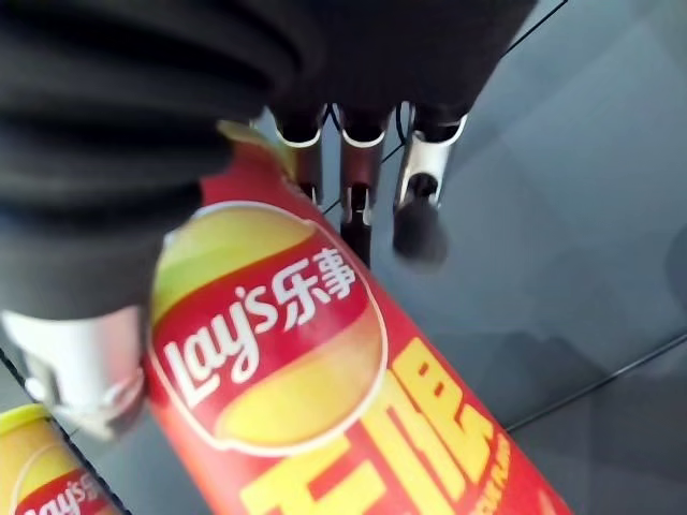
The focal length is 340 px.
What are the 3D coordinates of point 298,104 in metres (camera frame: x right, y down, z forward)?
(-0.007, -0.040, 0.081)

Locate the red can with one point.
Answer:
(323, 376)

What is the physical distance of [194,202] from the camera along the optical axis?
59mm

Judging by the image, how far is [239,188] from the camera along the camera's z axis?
8.4cm

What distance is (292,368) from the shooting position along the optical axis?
69 millimetres

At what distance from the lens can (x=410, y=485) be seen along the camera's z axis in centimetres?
6.5

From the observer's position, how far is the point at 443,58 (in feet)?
0.218

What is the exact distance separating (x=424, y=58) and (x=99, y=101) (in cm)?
5.7

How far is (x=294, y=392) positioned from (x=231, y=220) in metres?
0.041

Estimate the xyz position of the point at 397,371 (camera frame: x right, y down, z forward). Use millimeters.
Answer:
(15, 22, 75)

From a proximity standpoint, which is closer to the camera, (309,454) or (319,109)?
(309,454)

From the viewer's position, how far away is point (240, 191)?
8.4cm

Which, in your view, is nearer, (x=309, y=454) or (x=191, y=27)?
(x=191, y=27)

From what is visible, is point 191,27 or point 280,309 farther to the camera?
point 280,309

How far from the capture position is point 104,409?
7.2 cm

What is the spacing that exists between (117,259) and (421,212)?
10.5 cm

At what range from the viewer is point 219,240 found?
77 mm

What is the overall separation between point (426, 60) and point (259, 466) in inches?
3.33
